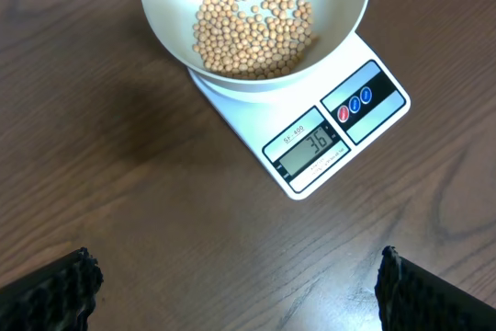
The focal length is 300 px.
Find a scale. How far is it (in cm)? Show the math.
Location: (306, 124)
Edge pixels: (241, 138), (361, 39)
Size in the image = sqrt((361 - 241)^2 + (138 - 39)^2) = 156 px
Physical size ≈ 15.3 cm
Depth = focal length * physical size / size in the image = 300 * 15.3 / 156 = 29.4 cm
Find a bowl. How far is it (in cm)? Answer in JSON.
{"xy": [171, 14], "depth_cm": 25.5}
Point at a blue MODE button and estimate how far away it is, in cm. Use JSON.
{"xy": [365, 92], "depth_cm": 28.9}
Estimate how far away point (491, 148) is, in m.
0.293
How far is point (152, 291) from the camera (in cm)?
29.0
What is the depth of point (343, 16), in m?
0.229
